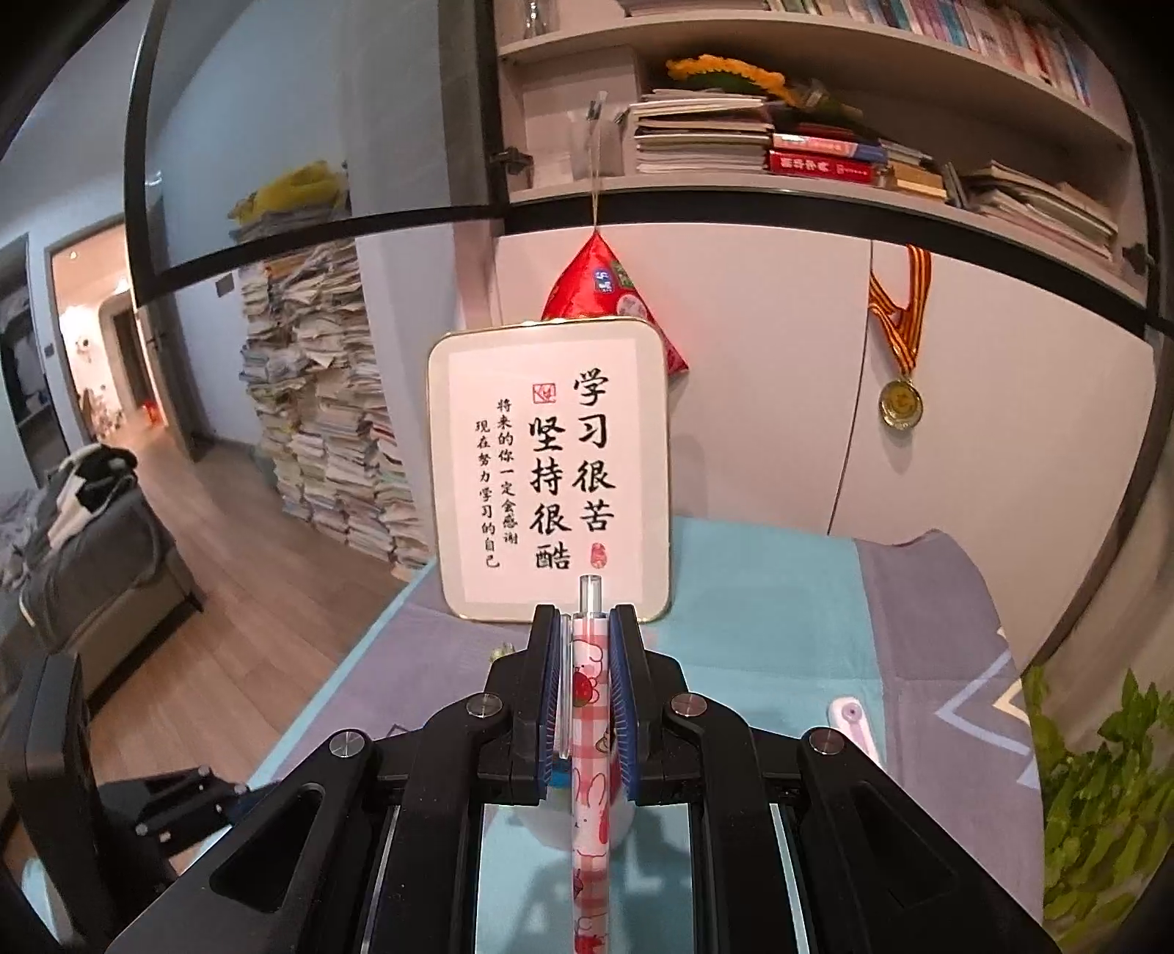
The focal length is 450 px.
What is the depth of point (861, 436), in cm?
50.7
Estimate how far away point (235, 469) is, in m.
1.982
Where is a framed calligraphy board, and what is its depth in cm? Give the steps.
Pixel: (548, 419)
Edges: (433, 473), (667, 467)
Size in pixels = √((667 − 433)² + (473 − 467)²) = 234 px
Physical size ≈ 18.7 cm
Distance from the camera = focal length × physical size ÷ size in pixels = 450 × 18.7 ÷ 234 = 36.0 cm
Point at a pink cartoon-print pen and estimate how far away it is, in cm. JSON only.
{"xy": [588, 627], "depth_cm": 11.5}
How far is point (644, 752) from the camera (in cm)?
6.4
